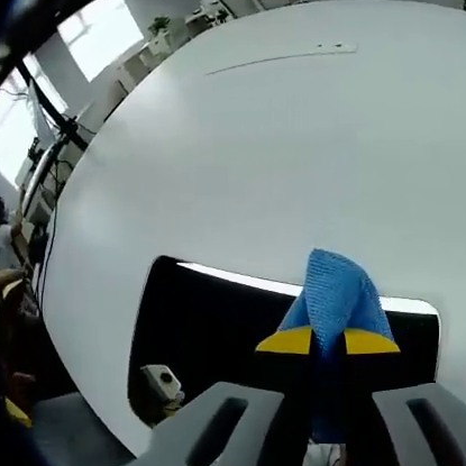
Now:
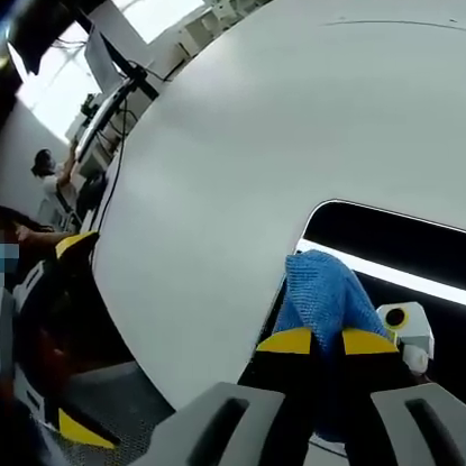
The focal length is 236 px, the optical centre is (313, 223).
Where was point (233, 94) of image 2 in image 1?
[128, 156]
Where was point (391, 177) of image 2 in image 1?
[209, 230]
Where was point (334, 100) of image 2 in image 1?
[187, 159]
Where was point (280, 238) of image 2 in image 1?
[141, 286]
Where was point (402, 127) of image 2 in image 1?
[228, 179]
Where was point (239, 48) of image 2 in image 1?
[146, 102]
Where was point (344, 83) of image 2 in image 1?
[199, 140]
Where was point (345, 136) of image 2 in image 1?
[186, 195]
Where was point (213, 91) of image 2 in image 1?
[118, 151]
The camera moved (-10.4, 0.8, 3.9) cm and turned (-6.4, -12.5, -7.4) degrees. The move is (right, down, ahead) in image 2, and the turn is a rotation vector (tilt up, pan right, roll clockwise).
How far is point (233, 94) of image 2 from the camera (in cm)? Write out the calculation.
Match in image 1: (128, 156)
Lens distortion: too large to triangulate
Depth ~ 30.4 cm
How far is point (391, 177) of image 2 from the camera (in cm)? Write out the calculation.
Match in image 1: (209, 230)
Lens distortion: too large to triangulate
Depth ~ 16.6 cm
